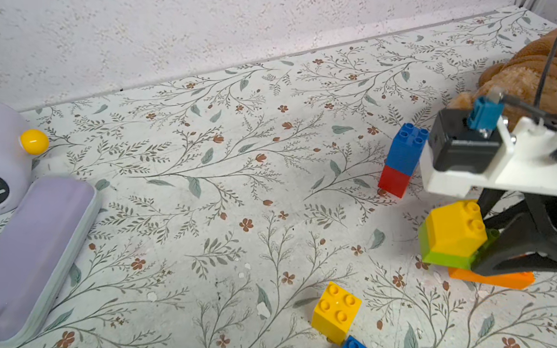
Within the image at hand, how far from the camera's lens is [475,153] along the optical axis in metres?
0.192

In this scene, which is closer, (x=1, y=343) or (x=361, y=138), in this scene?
(x=1, y=343)

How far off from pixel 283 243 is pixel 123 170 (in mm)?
241

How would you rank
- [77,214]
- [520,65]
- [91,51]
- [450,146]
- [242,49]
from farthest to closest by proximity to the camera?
[242,49]
[91,51]
[520,65]
[77,214]
[450,146]

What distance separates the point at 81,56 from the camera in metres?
0.518

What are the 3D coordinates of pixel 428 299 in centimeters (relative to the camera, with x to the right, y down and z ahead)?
(14.7, 11.7, 31.2)

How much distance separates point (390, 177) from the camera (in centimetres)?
38.1

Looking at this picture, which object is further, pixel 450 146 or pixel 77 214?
pixel 77 214

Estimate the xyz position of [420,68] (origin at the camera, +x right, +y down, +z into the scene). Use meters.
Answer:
(0.246, -0.172, 0.567)

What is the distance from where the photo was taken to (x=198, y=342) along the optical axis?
11.46 inches

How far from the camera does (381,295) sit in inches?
12.43

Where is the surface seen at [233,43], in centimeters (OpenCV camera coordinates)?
(-8.3, -22.2, 59.0)

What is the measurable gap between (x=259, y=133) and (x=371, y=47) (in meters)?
0.300

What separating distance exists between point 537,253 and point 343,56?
1.471 feet

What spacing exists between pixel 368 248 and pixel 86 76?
0.521 metres

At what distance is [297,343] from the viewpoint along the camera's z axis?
0.290 metres

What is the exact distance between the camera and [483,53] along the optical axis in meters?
0.591

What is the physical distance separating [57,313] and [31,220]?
3.74 inches

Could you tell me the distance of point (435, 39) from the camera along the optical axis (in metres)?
0.627

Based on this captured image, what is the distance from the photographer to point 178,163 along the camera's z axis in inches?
17.12

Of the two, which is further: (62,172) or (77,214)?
(62,172)

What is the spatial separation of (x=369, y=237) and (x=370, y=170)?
0.316 ft

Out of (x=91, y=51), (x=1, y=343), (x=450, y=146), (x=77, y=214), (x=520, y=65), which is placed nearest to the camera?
(x=450, y=146)
